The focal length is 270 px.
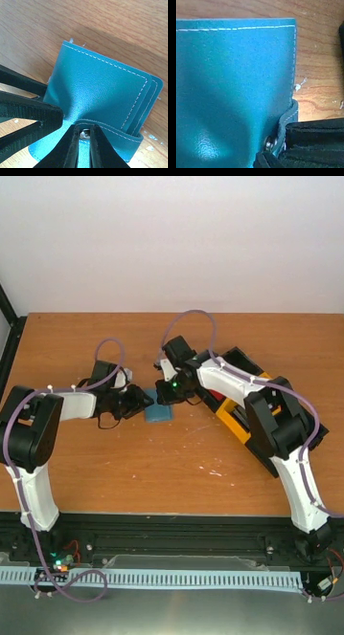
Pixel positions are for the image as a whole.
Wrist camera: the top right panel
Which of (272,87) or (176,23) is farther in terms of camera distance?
(272,87)

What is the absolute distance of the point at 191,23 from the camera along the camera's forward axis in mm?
74

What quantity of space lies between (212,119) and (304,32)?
0.106m

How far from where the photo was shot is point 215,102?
3.25 inches

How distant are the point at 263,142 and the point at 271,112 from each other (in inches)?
0.44

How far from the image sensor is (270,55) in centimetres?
10.0

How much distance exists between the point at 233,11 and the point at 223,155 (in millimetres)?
61

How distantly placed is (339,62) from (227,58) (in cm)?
15.9

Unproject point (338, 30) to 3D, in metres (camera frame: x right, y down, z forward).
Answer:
(0.057, -0.040, 0.214)

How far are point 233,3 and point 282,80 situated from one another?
1.51 inches

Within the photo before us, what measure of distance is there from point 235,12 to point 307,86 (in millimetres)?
85

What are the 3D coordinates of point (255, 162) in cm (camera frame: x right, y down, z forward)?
(-0.2, 2.6, 9.5)

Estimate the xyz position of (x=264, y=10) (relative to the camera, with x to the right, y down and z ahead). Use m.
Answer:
(0.002, -0.036, 0.134)

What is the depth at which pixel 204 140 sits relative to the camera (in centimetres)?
8.3

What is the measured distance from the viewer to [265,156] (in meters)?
0.090

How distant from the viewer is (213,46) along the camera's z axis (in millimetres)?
78

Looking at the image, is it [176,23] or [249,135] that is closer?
[176,23]

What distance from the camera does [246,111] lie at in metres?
0.092

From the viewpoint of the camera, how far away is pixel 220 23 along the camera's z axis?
0.079 meters

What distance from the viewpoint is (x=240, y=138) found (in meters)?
0.092
